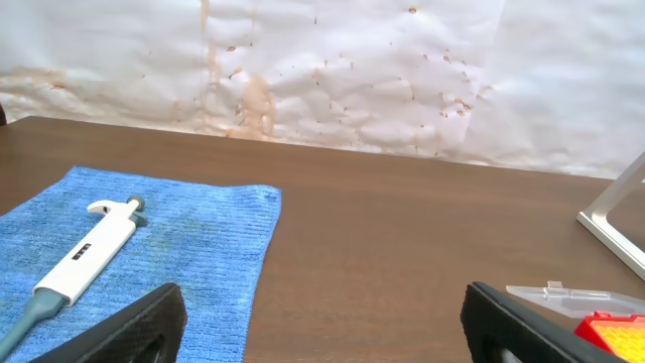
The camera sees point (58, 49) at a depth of 56.9 centimetres.
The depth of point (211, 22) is 54.2 centimetres.
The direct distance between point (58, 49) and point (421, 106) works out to 65.2 centimetres.
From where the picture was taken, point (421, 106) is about 59.7 centimetres away.
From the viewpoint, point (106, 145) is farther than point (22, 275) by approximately 24.3 centimetres.
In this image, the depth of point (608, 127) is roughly 60.9 centimetres.
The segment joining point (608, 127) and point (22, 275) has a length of 89.7 centimetres.
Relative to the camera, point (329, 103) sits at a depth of 59.9 centimetres.
